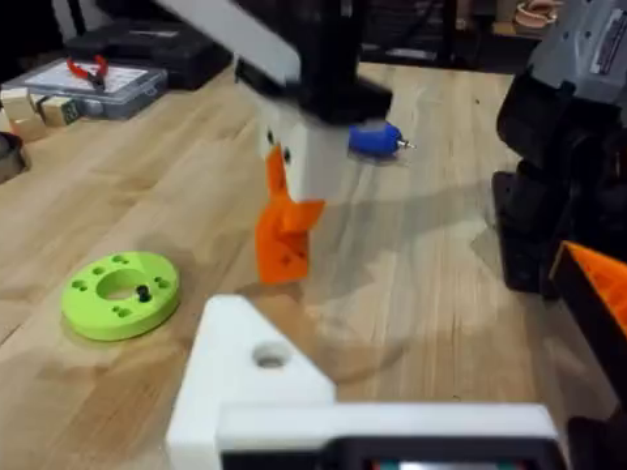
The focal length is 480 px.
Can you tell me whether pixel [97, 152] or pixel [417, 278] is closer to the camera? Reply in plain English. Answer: Between pixel [97, 152] and pixel [417, 278], the lens is nearest to pixel [417, 278].
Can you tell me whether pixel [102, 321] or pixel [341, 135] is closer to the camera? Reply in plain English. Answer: Between pixel [102, 321] and pixel [341, 135], the lens is nearest to pixel [341, 135].
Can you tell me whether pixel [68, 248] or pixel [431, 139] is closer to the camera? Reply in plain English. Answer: Between pixel [68, 248] and pixel [431, 139], the lens is nearest to pixel [68, 248].
